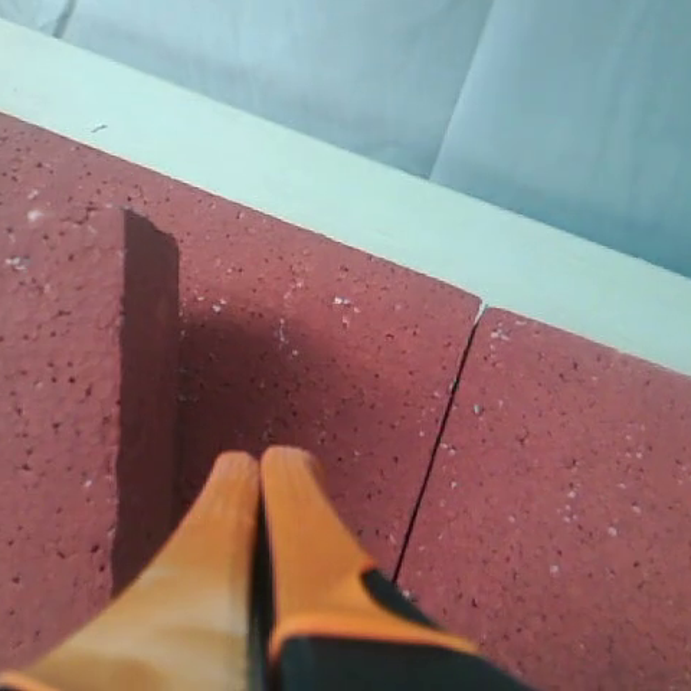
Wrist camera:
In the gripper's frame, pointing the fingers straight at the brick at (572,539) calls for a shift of 9.0 cm right and 6.2 cm down.
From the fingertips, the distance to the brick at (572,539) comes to 13.1 cm.
